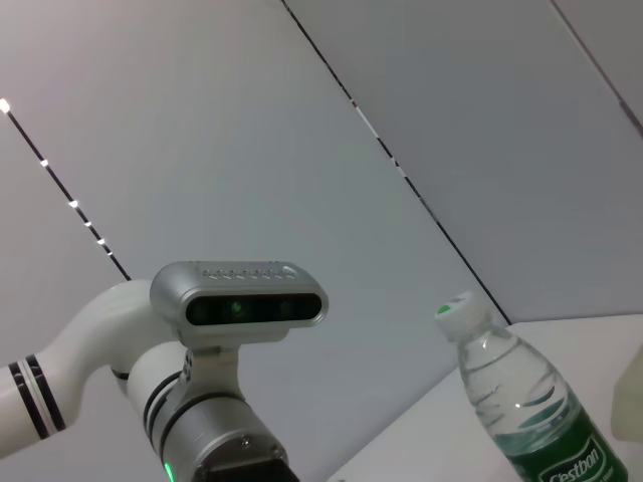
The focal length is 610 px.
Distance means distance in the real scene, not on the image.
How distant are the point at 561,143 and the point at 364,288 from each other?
1.170 feet

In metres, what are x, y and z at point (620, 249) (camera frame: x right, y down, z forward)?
(0.298, 0.007, 0.627)

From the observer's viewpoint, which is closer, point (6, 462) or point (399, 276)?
point (6, 462)

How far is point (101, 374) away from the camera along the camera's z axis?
0.768 metres

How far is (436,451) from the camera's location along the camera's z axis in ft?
2.204

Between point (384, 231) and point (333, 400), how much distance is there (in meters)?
0.249

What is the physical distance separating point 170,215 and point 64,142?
0.525ft

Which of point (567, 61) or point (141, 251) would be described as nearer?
point (567, 61)

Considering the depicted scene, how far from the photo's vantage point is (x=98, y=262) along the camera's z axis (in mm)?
782

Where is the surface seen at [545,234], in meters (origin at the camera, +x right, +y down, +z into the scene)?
(0.253, -0.009, 0.715)

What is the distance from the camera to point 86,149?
79.5 centimetres

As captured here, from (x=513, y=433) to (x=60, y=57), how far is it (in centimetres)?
72.1

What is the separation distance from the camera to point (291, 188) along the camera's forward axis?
2.814 ft

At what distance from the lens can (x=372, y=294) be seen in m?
0.869

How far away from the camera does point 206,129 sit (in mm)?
837

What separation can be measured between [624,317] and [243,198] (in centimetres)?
49.3

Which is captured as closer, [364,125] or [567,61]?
[567,61]

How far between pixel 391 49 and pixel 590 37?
0.934 feet

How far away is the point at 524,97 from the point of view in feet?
1.997

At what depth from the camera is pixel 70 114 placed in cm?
79.4

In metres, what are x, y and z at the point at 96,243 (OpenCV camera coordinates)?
(-0.297, 0.002, 0.785)

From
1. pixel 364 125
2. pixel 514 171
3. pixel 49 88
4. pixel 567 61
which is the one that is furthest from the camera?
pixel 364 125

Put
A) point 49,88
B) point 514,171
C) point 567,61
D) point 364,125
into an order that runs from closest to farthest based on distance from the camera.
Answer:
point 567,61 → point 514,171 → point 49,88 → point 364,125
